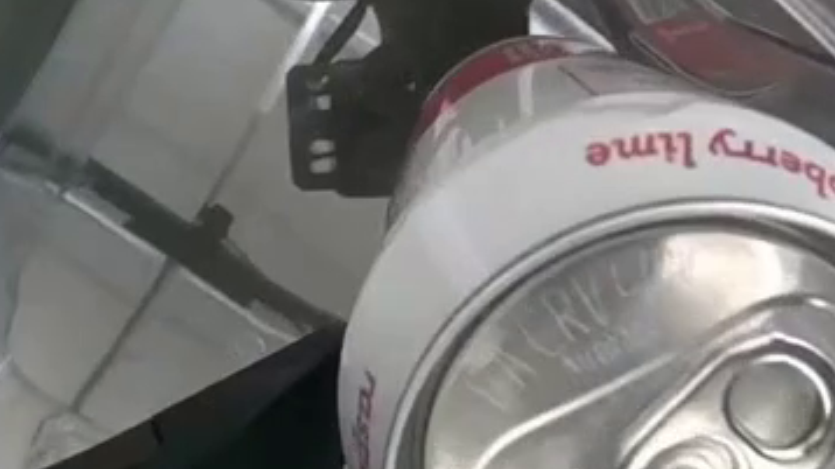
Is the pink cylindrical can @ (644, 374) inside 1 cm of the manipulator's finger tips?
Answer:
No.
